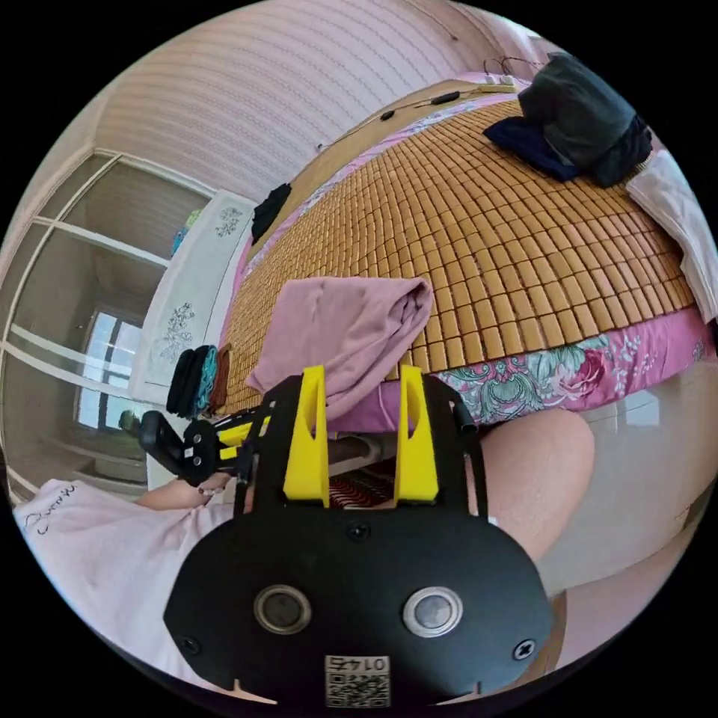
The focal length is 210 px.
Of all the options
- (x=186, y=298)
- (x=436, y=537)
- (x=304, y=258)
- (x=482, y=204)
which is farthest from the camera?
(x=186, y=298)

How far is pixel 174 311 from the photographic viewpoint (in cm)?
105.7

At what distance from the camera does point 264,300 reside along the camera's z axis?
31.58 inches

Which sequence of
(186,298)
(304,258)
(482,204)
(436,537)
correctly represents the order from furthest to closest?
1. (186,298)
2. (304,258)
3. (482,204)
4. (436,537)

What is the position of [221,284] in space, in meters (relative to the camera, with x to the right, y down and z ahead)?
(-1.051, -0.619, 1.319)

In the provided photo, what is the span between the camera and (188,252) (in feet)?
3.749

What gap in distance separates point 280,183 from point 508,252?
2226mm

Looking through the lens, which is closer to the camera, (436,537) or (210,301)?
(436,537)

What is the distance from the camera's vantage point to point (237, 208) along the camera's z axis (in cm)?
144.8

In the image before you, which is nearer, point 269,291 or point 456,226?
point 456,226

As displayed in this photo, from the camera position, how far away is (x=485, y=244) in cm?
26.6

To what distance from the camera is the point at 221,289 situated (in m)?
1.321

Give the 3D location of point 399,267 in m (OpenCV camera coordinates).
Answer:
(0.073, -0.188, 0.371)

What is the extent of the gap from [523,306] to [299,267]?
2.164 feet

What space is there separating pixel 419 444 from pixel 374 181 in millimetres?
759

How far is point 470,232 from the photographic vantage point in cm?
28.4

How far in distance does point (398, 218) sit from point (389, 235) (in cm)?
5.3

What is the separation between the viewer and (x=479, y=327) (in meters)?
0.254

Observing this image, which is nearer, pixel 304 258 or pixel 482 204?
pixel 482 204

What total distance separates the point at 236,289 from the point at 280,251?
2.257ft

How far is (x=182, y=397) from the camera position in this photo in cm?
75.1

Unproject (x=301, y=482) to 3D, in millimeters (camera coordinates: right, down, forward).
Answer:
(-19, 37, 61)

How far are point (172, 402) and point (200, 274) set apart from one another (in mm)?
1025
